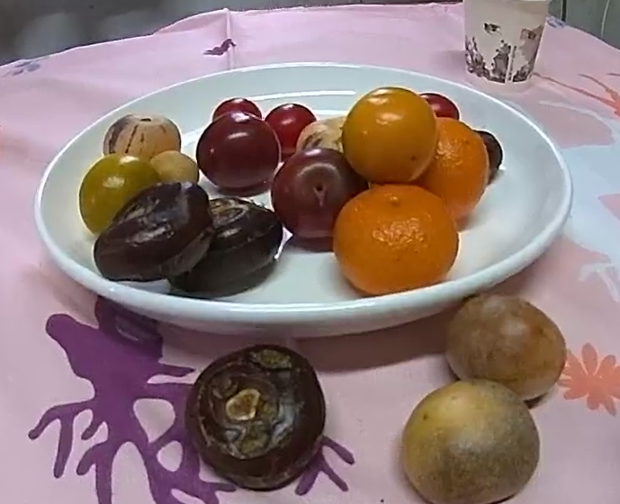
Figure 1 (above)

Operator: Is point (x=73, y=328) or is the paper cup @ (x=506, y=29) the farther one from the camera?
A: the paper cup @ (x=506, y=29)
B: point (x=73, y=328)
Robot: A
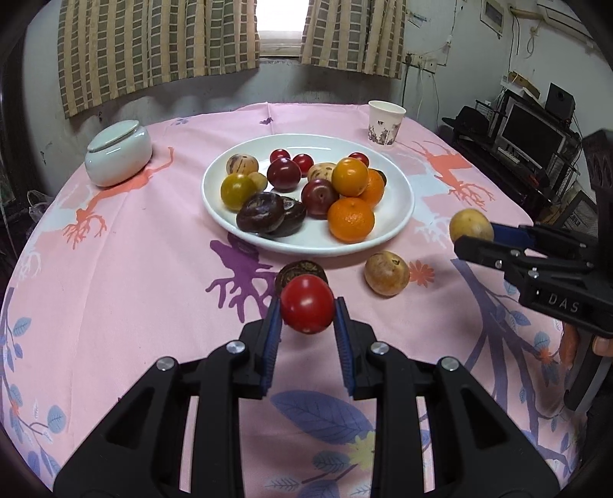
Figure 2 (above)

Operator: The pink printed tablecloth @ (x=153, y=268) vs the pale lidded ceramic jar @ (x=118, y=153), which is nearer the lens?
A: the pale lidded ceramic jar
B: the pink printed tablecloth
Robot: B
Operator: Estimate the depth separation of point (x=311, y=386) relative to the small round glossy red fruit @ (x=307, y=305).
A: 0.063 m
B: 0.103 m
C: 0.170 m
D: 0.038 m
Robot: D
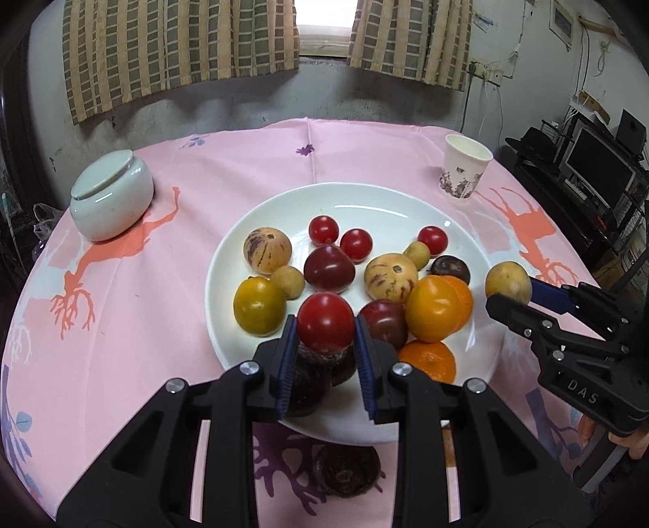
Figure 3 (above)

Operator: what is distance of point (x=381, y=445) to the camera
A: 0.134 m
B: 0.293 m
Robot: A
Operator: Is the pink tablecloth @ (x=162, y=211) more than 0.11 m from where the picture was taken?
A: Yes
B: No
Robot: A
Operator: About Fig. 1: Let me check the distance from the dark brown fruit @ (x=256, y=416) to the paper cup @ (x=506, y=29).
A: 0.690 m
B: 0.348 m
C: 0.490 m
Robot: B
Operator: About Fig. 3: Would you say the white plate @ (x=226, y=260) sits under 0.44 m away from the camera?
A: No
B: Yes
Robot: B
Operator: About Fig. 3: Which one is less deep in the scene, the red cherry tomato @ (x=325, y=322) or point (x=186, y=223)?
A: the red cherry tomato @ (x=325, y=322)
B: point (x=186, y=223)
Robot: A
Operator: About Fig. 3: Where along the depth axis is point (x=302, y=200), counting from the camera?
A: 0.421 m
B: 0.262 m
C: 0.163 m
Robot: B
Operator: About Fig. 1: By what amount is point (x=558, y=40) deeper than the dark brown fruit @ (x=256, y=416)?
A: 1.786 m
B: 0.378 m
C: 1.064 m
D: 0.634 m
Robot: B
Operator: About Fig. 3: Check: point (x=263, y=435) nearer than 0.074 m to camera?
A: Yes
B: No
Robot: B
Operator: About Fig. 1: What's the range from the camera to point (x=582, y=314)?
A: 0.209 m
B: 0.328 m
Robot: A
